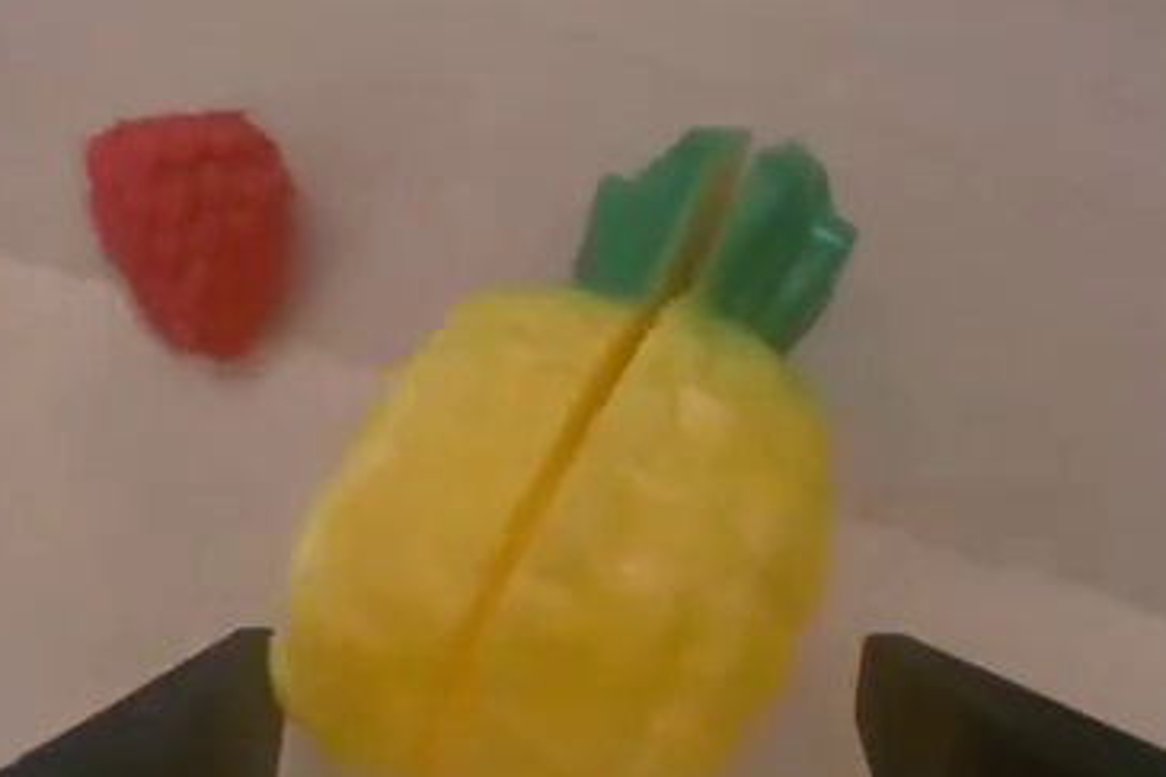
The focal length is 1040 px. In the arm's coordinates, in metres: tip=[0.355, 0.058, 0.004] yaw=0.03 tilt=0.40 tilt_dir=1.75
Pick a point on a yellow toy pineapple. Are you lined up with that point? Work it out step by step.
Yellow toy pineapple: at (554, 605)
Going straight down, the gripper lands at: (591, 667)
Error right in the picture ≈ -0.004 m
Error up in the picture ≈ 0.008 m
Picture right, in the arm's axes = (cos(yaw), sin(yaw)) = (cos(0.03), sin(0.03)) = (1.000, 0.030)
Picture up, in the arm's axes = (-sin(yaw), cos(yaw)) = (-0.030, 1.000)
Move = error right × picture right + error up × picture up = -0.004 × (1.000, 0.030) + 0.008 × (-0.030, 1.000) = (-0.004, 0.008) m
Goal = tip + move = (0.355, 0.058) + (-0.004, 0.008) = (0.351, 0.066) m
Length of the move = √((-0.004)² + 0.008²) = 0.009 m
Lined up (within 0.02 m)? 0.009 < 0.02, so yes
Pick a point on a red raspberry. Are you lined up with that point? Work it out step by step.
Red raspberry: at (190, 231)
Going straight down, the gripper lands at: (591, 667)
Error right in the picture ≈ -0.045 m
Error up in the picture ≈ 0.047 m
Picture right, in the arm's axes = (cos(yaw), sin(yaw)) = (cos(0.03), sin(0.03)) = (1.000, 0.030)
Picture up, in the arm's axes = (-sin(yaw), cos(yaw)) = (-0.030, 1.000)
Move = error right × picture right + error up × picture up = -0.045 × (1.000, 0.030) + 0.047 × (-0.030, 1.000) = (-0.046, 0.046) m
Goal = tip + move = (0.355, 0.058) + (-0.046, 0.046) = (0.309, 0.104) m
Length of the move = √((-0.046)² + 0.046²) = 0.065 m
Lined up (within 0.02 m)? 0.065 ≥ 0.02, so no
